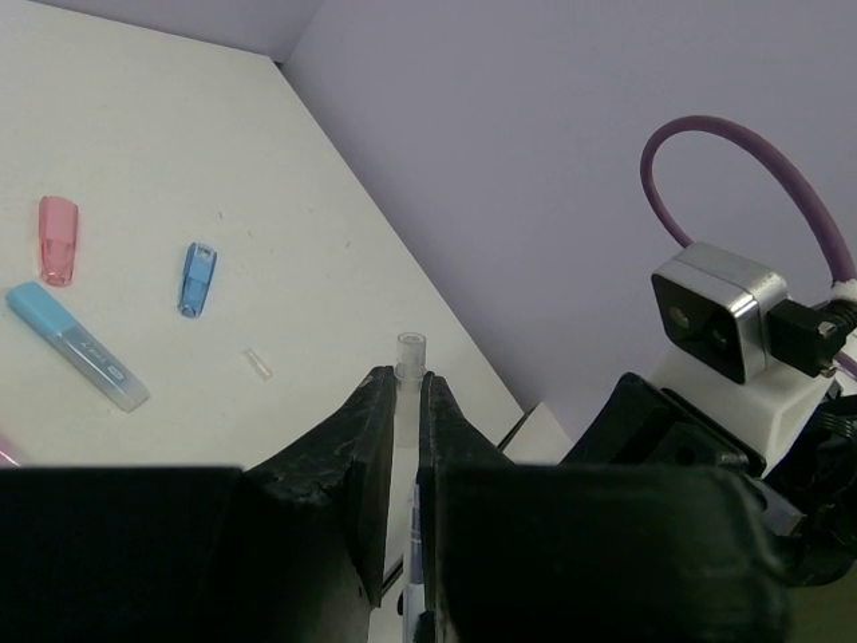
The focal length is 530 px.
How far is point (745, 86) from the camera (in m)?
0.582
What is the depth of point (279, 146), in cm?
72.0
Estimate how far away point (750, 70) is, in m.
0.577
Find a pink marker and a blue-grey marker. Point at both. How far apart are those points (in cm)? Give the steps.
Pink marker: pixel (58, 213), depth ≈ 43.0 cm
Blue-grey marker: pixel (34, 304), depth ≈ 37.4 cm
Gap in the image plane ≈ 8.1 cm
Depth gap = 43.0 - 37.4 = 5.6 cm
Straight-line distance = √(gap in the image plane² + depth gap²) = √(8.1² + 5.6²) = 9.8 cm
